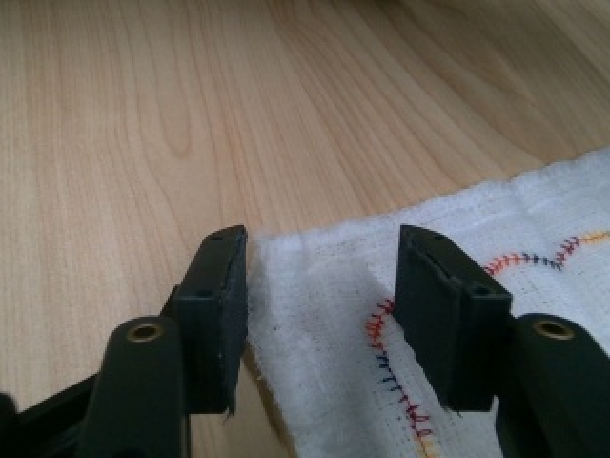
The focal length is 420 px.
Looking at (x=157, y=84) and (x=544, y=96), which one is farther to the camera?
(x=544, y=96)

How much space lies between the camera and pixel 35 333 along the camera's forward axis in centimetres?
9.8

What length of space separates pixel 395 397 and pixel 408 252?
33 millimetres

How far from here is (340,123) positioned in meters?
0.14

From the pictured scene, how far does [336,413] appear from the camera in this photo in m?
0.10

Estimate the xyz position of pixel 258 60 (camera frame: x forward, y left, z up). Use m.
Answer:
(0.153, 0.017, 0.063)

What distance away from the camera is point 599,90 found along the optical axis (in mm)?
172

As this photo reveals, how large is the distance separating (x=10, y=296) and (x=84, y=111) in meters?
0.06

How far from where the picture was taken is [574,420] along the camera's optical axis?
49 mm

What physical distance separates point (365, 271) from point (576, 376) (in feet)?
0.21

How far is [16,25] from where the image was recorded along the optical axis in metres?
0.14

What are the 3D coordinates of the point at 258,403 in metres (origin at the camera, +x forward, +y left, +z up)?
(0.098, 0.011, -0.042)

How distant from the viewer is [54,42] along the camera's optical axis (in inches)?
5.62

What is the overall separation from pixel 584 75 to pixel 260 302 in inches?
6.52

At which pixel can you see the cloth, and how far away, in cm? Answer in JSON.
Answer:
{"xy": [570, 287], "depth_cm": 12.6}

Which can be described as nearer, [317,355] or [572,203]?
[317,355]

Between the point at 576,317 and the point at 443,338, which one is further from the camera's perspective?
the point at 576,317

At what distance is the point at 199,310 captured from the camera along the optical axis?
66 mm
